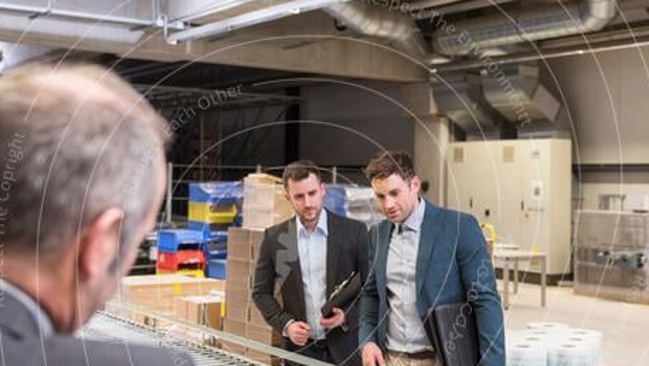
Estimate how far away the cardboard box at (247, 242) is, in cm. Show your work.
Edge pixels: (227, 238), (263, 238)
True span ~ 26.3 cm
Apparent span = 263 - 227 = 36 px
Focal length ~ 820 px
Depth = focal length * true span / apparent span = 820 * 26.3 / 36 = 599.1 cm
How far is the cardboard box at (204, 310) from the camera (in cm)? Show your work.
Edge pixels: (182, 312), (223, 312)
True span ~ 31.9 cm
Apparent span = 223 - 182 = 41 px
Depth = focal length * true span / apparent span = 820 * 31.9 / 41 = 638.0 cm
